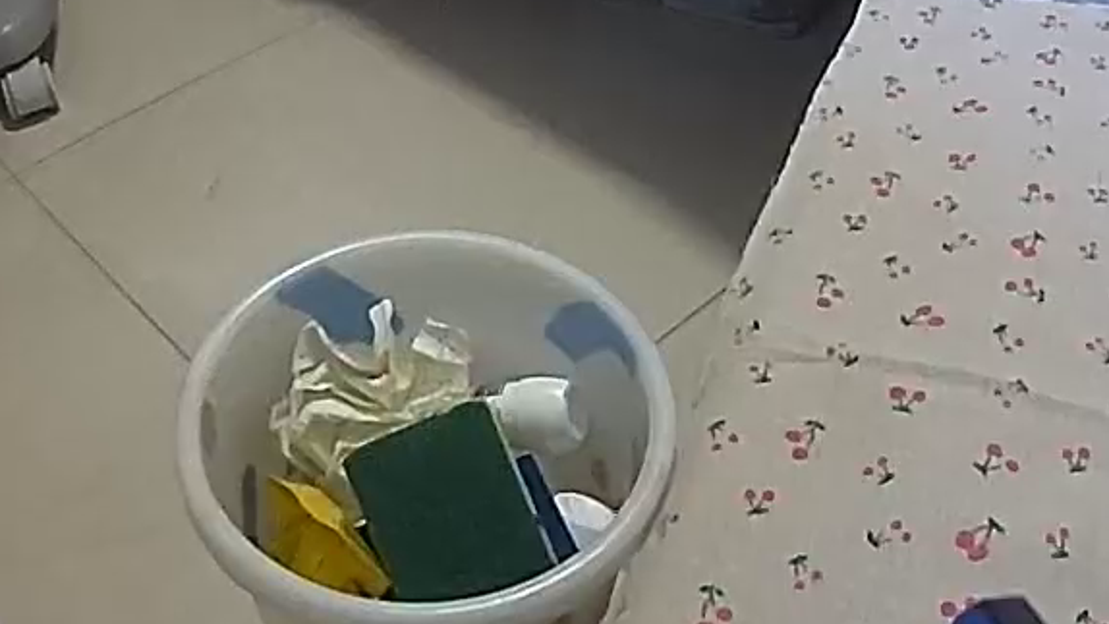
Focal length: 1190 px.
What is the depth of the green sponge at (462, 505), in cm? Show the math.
True size ≈ 6.1 cm
Edges: (370, 546), (521, 480)
Size in pixels = √((521 − 370)² + (546 − 480)²) = 165 px
Distance = focal length × true size ÷ size in pixels = 1190 × 6.1 ÷ 165 = 44.0 cm
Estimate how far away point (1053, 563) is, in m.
0.343
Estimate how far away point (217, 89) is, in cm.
118.5
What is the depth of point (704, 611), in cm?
35.9
